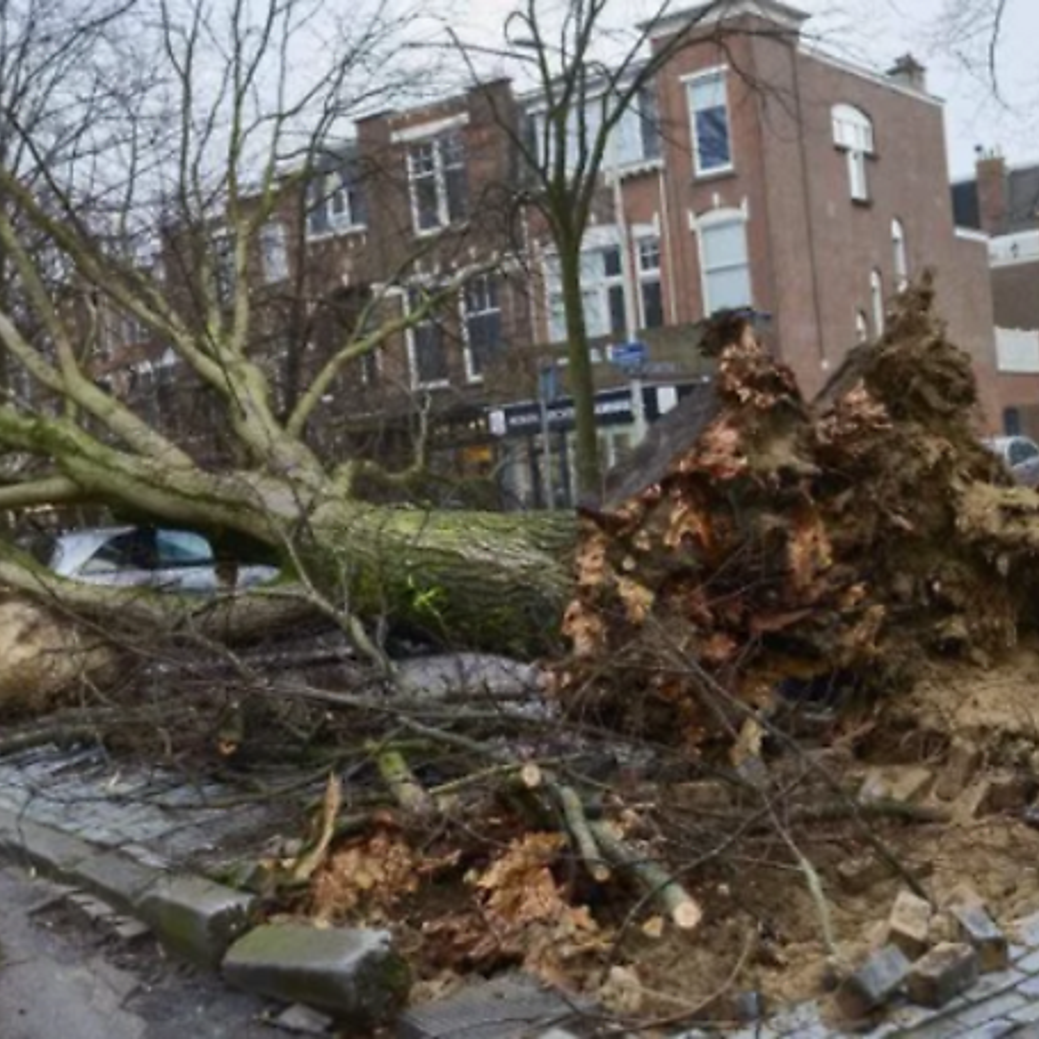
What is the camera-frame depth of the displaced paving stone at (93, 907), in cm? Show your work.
Opposite edges: (66, 890), (112, 920)
Actual span across the line of sight: about 21.8 cm
Span in the image = sqrt((112 - 66)^2 + (920 - 890)^2) = 55 px
Focal length: about 1490 px
Distance = focal length * actual span / span in the image = 1490 * 21.8 / 55 = 590.6 cm
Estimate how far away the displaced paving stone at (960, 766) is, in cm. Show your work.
Opposite edges: (968, 740), (942, 800)
Actual span across the line of sight: about 23.6 cm
Span in the image = sqrt((968 - 942)^2 + (800 - 740)^2) = 65 px
Distance = focal length * actual span / span in the image = 1490 * 23.6 / 65 = 541.0 cm
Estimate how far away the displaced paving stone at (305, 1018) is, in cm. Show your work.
Opposite edges: (274, 1016), (330, 1032)
Actual span across the line of sight: about 17.4 cm
Span in the image = sqrt((330 - 274)^2 + (1032 - 1016)^2) = 58 px
Distance = focal length * actual span / span in the image = 1490 * 17.4 / 58 = 447.0 cm
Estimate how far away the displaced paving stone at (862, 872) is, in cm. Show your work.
Opposite edges: (834, 872), (891, 872)
Actual span across the line of sight: about 17.7 cm
Span in the image = 891 - 834 = 57 px
Distance = focal length * actual span / span in the image = 1490 * 17.7 / 57 = 462.7 cm
